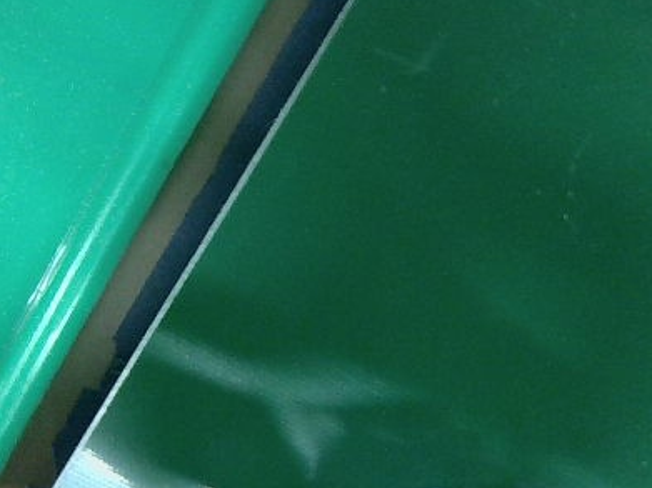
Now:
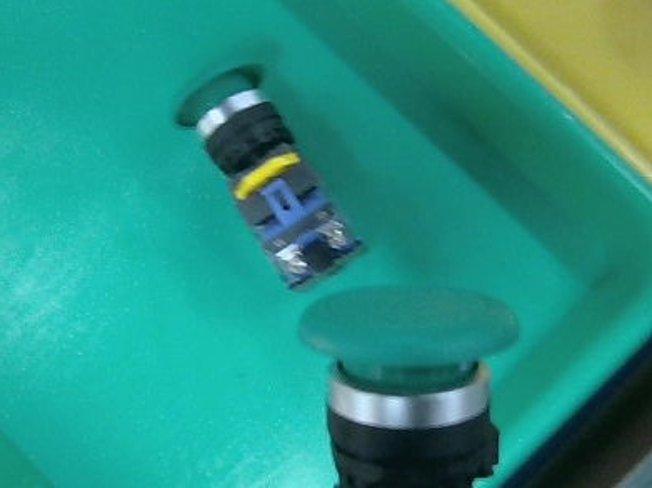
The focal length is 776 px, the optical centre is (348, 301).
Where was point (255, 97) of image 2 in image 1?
out of view
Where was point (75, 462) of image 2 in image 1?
out of view
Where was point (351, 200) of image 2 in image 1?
out of view
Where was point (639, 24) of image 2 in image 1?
out of view
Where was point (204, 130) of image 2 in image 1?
out of view
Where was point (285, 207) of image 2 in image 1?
out of view
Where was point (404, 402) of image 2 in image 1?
out of view
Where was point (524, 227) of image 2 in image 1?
out of view
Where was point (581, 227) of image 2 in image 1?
out of view
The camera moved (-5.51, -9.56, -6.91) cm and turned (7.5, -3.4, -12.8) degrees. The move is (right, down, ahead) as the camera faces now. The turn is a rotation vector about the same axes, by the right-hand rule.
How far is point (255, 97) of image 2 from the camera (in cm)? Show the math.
Same point in image 1: out of view, so can't triangulate
Depth by eye ~ 26.2 cm
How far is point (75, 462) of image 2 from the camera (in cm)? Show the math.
Same point in image 1: out of view, so can't triangulate
Depth by eye ~ 29.7 cm
